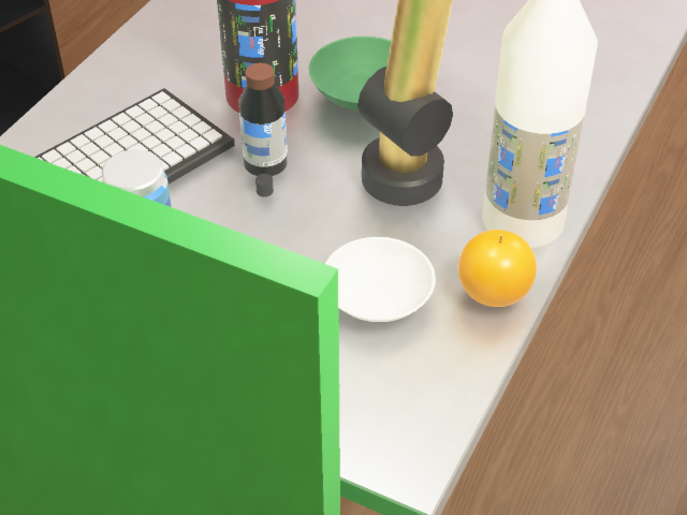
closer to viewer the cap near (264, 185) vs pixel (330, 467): Pixel (330, 467)
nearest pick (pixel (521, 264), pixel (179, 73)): Pixel (521, 264)
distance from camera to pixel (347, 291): 4ft
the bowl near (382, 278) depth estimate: 4ft
